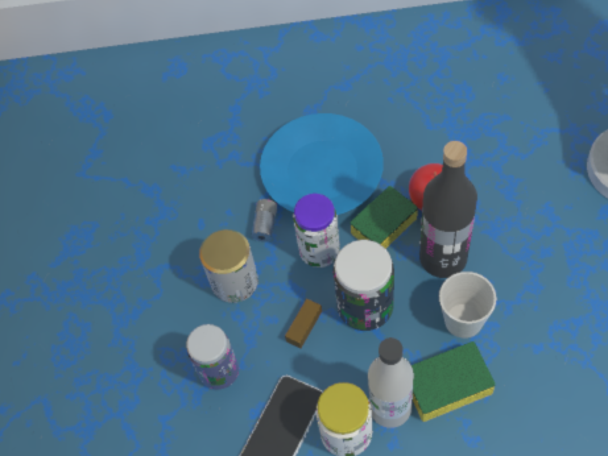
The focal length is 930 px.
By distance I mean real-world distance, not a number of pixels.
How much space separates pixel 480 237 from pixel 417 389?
0.290 metres

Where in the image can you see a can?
(228,265)

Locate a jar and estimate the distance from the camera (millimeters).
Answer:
[344, 419], 1223 millimeters

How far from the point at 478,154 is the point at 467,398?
1.435ft

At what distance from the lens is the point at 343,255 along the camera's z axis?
1.314 m

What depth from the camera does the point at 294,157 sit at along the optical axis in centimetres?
156.8

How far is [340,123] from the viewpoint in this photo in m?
1.578

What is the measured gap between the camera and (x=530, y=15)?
1684mm

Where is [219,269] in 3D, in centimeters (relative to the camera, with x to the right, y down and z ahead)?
(-12.2, 6.0, 135.6)

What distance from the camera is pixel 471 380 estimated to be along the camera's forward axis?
131.5 centimetres

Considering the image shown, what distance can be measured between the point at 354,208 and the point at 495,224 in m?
0.229

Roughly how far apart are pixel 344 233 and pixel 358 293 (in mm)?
214

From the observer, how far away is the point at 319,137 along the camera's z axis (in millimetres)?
1581

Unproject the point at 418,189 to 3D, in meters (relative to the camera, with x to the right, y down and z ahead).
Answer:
(0.180, -0.061, 1.450)

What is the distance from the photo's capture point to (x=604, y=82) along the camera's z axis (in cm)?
159.8

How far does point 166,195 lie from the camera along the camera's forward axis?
1.556 metres

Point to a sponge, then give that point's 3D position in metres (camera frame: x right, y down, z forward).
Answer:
[450,381], at (0.209, 0.219, 1.317)
